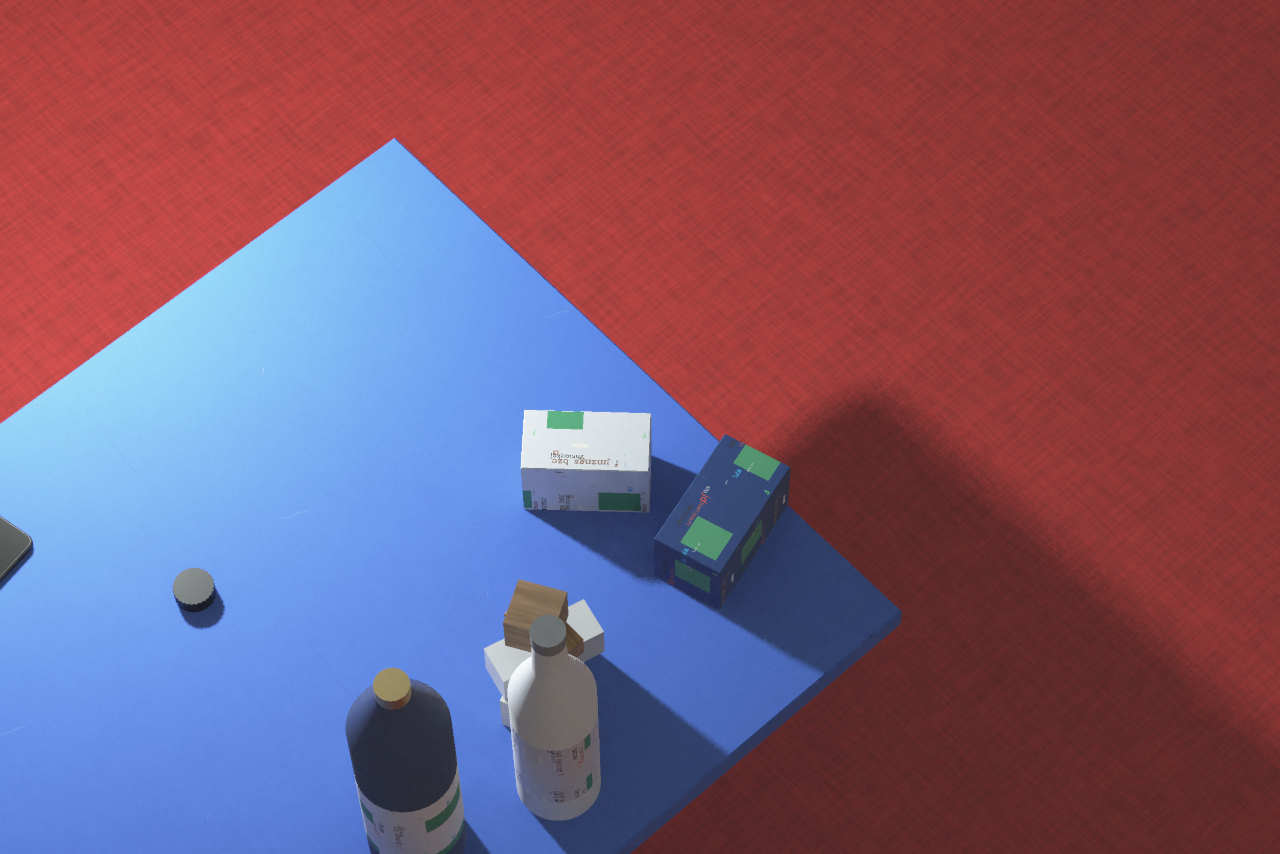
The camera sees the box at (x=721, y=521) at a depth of 2.95m.
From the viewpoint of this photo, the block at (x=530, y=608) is 2.81m away.
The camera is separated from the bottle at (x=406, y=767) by 2.65m.
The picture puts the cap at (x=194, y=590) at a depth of 2.98m.
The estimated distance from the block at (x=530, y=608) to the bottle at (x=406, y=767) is 0.22m.
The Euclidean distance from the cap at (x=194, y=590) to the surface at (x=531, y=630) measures 0.47m.
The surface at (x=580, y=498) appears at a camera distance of 3.02m.
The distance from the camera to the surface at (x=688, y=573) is 2.96m.
